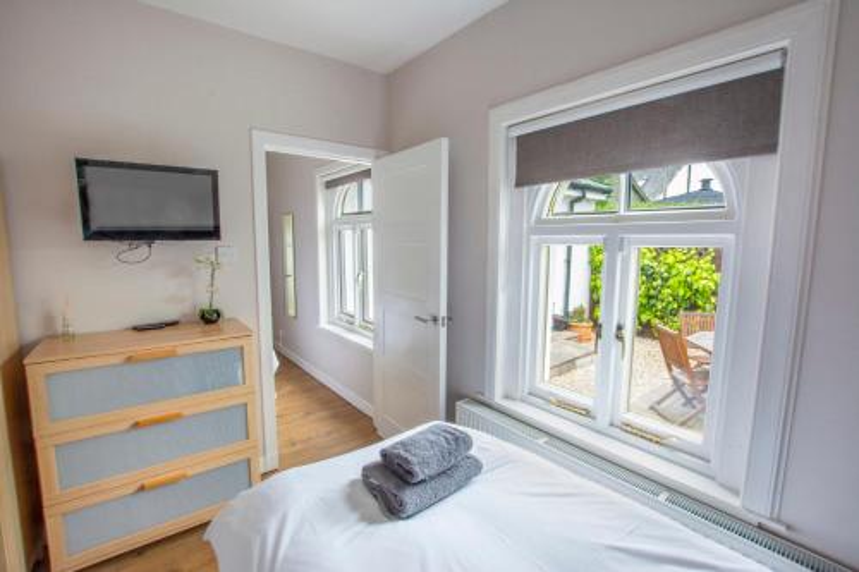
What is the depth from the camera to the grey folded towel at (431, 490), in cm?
114.1
